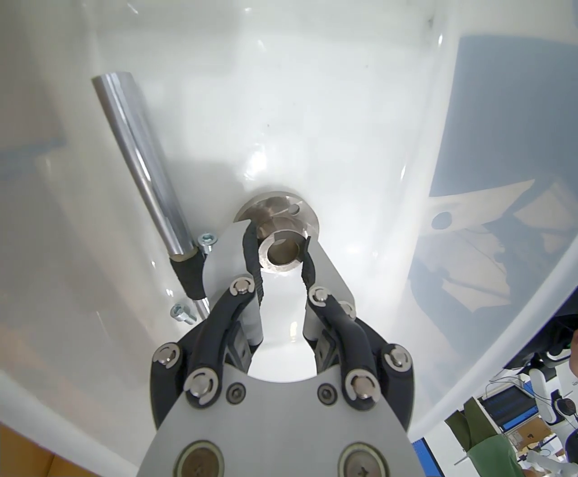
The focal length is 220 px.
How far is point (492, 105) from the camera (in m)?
0.126
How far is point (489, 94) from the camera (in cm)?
12.2
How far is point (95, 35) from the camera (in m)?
0.082
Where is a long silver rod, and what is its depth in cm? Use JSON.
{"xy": [117, 90], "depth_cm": 8.6}
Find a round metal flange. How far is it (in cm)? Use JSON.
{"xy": [283, 217], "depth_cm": 13.4}
